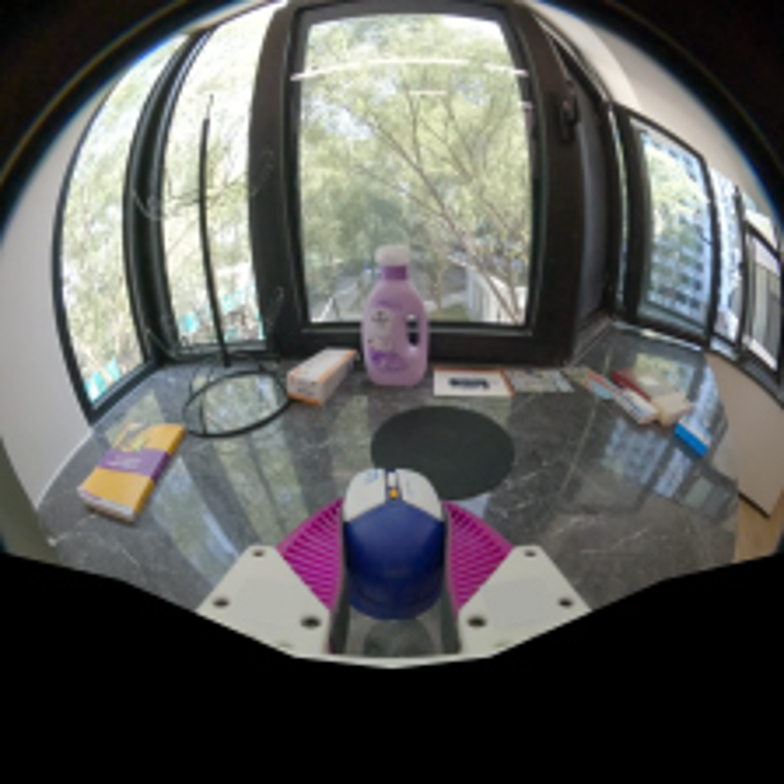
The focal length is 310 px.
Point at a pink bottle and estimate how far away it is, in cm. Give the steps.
Position in the image: (390, 358)
Endpoints: (395, 246), (395, 383)
Size in the image = 383 - 246 = 137 px
Real size ≈ 26.2 cm
Distance from the camera = focal length · real size / size in the image = 310 · 26.2 / 137 = 59.3 cm
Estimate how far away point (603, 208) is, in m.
0.814
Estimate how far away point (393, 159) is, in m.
0.522
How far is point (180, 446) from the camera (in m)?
0.449
